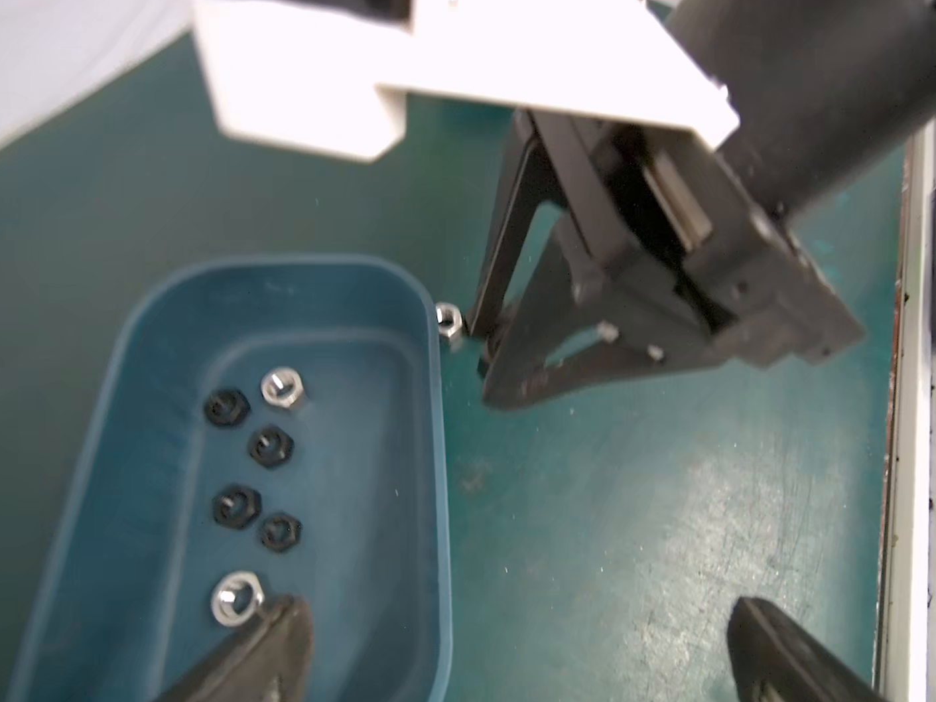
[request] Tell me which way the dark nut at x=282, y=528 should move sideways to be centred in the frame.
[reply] Right.
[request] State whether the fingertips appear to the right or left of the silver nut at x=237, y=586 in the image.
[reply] Right.
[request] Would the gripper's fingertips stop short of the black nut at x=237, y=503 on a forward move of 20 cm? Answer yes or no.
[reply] No.
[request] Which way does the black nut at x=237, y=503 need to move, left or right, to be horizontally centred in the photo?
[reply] Right.
